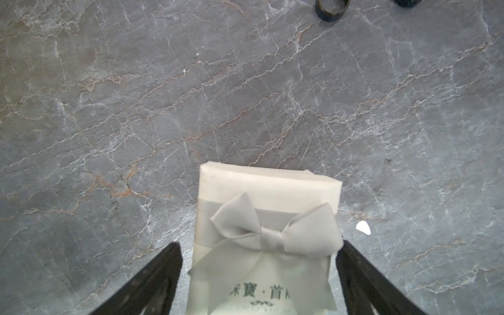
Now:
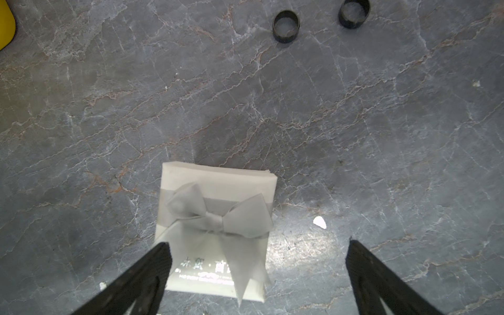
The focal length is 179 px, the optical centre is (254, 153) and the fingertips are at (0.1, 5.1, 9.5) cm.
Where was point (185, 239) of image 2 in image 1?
[234, 262]
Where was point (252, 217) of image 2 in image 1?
[319, 233]
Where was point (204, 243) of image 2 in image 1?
[257, 265]
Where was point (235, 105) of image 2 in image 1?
[268, 94]
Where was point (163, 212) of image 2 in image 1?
[204, 228]
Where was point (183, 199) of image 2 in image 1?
[233, 212]
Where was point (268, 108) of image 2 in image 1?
[308, 98]
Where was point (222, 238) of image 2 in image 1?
[280, 259]
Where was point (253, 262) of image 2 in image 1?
[319, 287]
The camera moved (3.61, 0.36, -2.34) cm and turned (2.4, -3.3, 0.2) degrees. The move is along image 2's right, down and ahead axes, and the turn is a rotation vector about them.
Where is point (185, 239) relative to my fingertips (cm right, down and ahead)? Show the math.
Match in image 1: (234, 262)
Lens distortion: small
With the camera's turn undone = (234, 262) rotated by (-2.4, 3.3, -0.2) degrees = (244, 272)
Parallax in x = 244 - 185 = 59 px
Pixels from centre = 244 - 254 = -10 px
Depth = (focal length * move right - pixels from centre * move ahead) / parallax = (179 * 3.61 - (-10) * (-2.34)) / 59 = (646.19 - 23.4) / 59 = 622.79 / 59 = 10.6 cm
Right of the camera ~ -4.1 cm
Down from the camera ~ 4.8 cm
Offset = (right, down, depth) - fingertips = (-4.1, 4.8, 10.6) - (0.1, 5.1, 9.5) = (-4.2, -0.3, 1.1) cm
Is that point where the fingertips would close? maybe
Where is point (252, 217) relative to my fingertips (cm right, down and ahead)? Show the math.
Match in image 1: (319, 233)
Lens distortion: small
With the camera's turn undone = (319, 233) rotated by (-2.4, 3.3, -0.2) degrees = (333, 244)
Parallax in x = 333 - 252 = 81 px
Pixels from centre = 333 - 254 = 79 px
Depth = (focal length * move right - pixels from centre * move ahead) / parallax = (179 * 3.61 - 79 * (-2.34)) / 81 = (646.19 - (-184.86)) / 81 = 831.05 / 81 = 10.3 cm
Right of the camera ~ -0.1 cm
Down from the camera ~ 3.5 cm
Offset = (right, down, depth) - fingertips = (-0.1, 3.5, 10.3) - (0.1, 5.1, 9.5) = (-0.2, -1.6, 0.8) cm
Is that point where the fingertips would close? maybe
